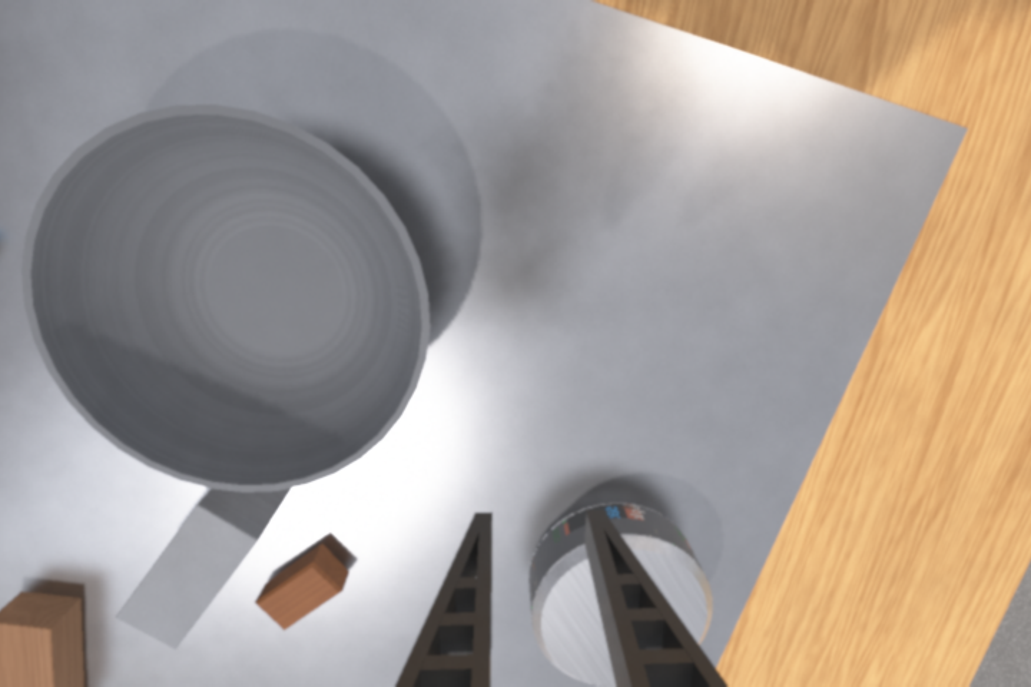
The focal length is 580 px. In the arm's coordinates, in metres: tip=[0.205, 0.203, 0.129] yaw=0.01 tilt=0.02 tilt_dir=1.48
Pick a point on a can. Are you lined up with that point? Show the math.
Can: at (573, 593)
Spot straight below the gripper: (520, 372)
Error right in the image ≈ 0.023 m
Error up in the image ≈ -0.093 m
Image right, in the arm's axes = (cos(yaw), sin(yaw)) = (cos(0.01), sin(0.01)) = (1.000, 0.010)
Image up, in the arm's axes = (-sin(yaw), cos(yaw)) = (-0.010, 1.000)
Move = error right × image right + error up × image up = 0.023 × (1.000, 0.010) + (-0.093) × (-0.010, 1.000) = (0.024, -0.093) m
New position = tip + move = (0.205, 0.203) + (0.024, -0.093) = (0.229, 0.110) m
Length of the move = √(0.024² + (-0.093)²) = 0.096 m
Lined up (within 0.02 m)? 0.096 ≥ 0.02, so no
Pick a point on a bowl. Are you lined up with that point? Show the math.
Bowl: at (225, 298)
Spot straight below the gripper: (520, 372)
Error right in the image ≈ -0.127 m
Error up in the image ≈ 0.036 m
Image right, in the arm's axes = (cos(yaw), sin(yaw)) = (cos(0.01), sin(0.01)) = (1.000, 0.010)
Image up, in the arm's axes = (-sin(yaw), cos(yaw)) = (-0.010, 1.000)
Move = error right × image right + error up × image up = -0.127 × (1.000, 0.010) + 0.036 × (-0.010, 1.000) = (-0.127, 0.035) m
New position = tip + move = (0.205, 0.203) + (-0.127, 0.035) = (0.078, 0.238) m
Length of the move = √((-0.127)² + 0.035²) = 0.132 m
Lined up (within 0.02 m)? 0.132 ≥ 0.02, so no
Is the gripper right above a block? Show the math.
Block: at (302, 587)
Spot straight below the gripper: (520, 372)
Error right in the image ≈ -0.104 m
Error up in the image ≈ -0.102 m
Image right, in the arm's axes = (cos(yaw), sin(yaw)) = (cos(0.01), sin(0.01)) = (1.000, 0.010)
Image up, in the arm's axes = (-sin(yaw), cos(yaw)) = (-0.010, 1.000)
Move = error right × image right + error up × image up = -0.104 × (1.000, 0.010) + (-0.102) × (-0.010, 1.000) = (-0.103, -0.103) m
New position = tip + move = (0.205, 0.203) + (-0.103, -0.103) = (0.102, 0.100) m
Length of the move = √((-0.103)² + (-0.103)²) = 0.146 m
Lined up (within 0.02 m)? 0.146 ≥ 0.02, so no
